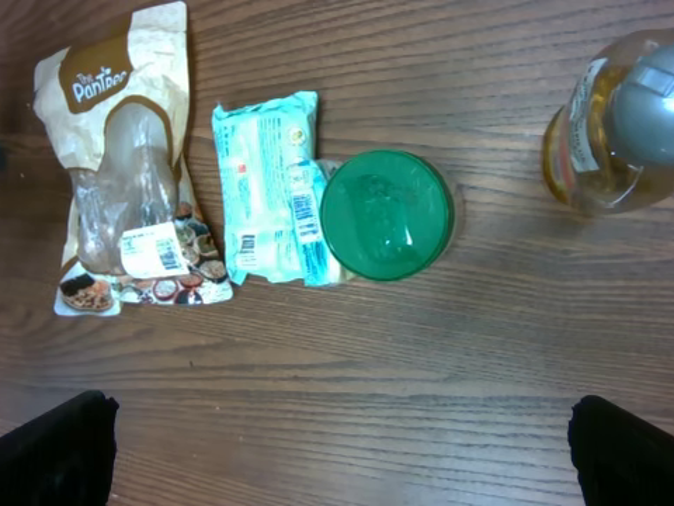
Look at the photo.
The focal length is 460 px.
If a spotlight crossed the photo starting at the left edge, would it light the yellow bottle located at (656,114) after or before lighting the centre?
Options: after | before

after

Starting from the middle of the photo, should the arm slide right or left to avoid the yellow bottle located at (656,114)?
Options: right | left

left

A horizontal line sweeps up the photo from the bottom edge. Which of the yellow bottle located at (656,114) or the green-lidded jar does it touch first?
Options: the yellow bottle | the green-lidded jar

the green-lidded jar

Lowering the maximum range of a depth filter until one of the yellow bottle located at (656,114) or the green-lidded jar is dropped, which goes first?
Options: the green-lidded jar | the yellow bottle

the green-lidded jar

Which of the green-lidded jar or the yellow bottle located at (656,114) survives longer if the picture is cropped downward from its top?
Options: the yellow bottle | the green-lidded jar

the green-lidded jar

